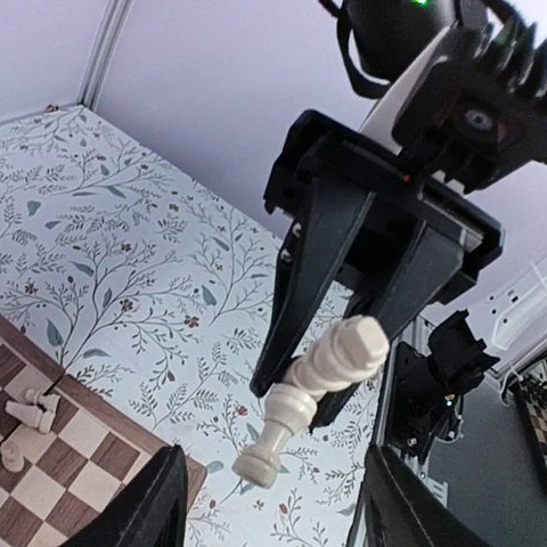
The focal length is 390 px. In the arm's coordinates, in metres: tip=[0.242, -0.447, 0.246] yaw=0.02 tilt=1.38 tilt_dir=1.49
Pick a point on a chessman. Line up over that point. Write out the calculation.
Chessman: pixel (348, 356)
Where the gripper would land: (258, 477)
Gap right in the image ~ 0.002 m
Gap up in the image ~ 0.016 m
Image right, in the arm's axes = (cos(yaw), sin(yaw)) = (cos(0.02), sin(0.02)) = (1.000, 0.020)
Image up, in the arm's axes = (-sin(yaw), cos(yaw)) = (-0.020, 1.000)
Move = gap right * image right + gap up * image up = 0.002 * (1.000, 0.020) + 0.016 * (-0.020, 1.000) = (0.002, 0.016) m
Goal = tip + move = (0.242, -0.447) + (0.002, 0.016) = (0.244, -0.431) m
Length of the move = sqrt(0.002**2 + 0.016**2) = 0.016 m
Lined up to begin with (within 0.02 m)? 0.016 < 0.02, so yes
